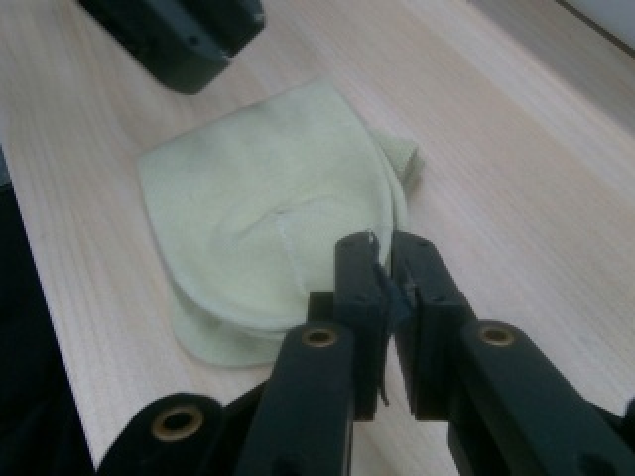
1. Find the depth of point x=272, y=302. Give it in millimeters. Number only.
115
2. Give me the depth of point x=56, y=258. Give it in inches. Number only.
6.5
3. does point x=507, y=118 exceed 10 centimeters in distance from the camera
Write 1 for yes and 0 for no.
1
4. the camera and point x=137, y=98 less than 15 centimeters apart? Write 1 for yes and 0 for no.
0
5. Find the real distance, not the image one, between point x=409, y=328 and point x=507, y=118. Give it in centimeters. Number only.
12.7
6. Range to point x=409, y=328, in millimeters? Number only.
76
